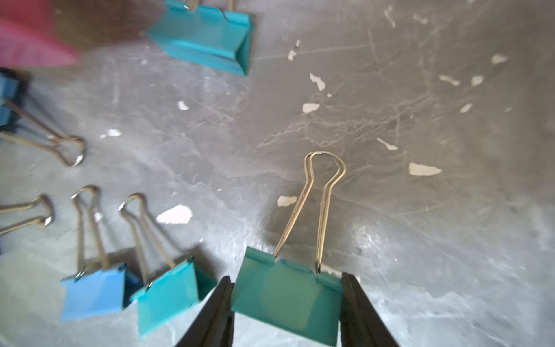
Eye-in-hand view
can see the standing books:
no
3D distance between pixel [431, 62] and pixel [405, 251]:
0.098 m
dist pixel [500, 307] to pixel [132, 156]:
0.242 m
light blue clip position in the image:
[92, 292]
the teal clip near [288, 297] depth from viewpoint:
0.085 m
